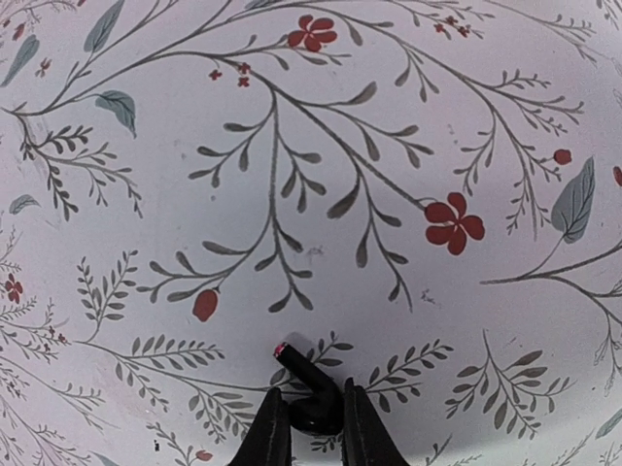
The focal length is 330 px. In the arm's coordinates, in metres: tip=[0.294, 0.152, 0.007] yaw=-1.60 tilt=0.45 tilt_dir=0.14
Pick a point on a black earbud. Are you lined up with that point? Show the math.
Black earbud: pixel (313, 406)
Where the gripper would land: (317, 397)
Error right in the picture ≈ 0.000 m
Error up in the picture ≈ 0.001 m
Picture right, in the arm's axes = (cos(yaw), sin(yaw)) = (cos(-1.60), sin(-1.60)) = (-0.029, -1.000)
Picture up, in the arm's axes = (-sin(yaw), cos(yaw)) = (1.000, -0.029)
Move = error right × picture right + error up × picture up = 0.000 × (-0.029, -1.000) + 0.001 × (1.000, -0.029) = (0.001, 0.000) m
Goal = tip + move = (0.294, 0.152) + (0.001, 0.000) = (0.295, 0.152) m
Distance to move = √(0.001² + 0.000²) = 0.001 m
Lined up (within 0.02 m)? 0.001 < 0.02, so yes
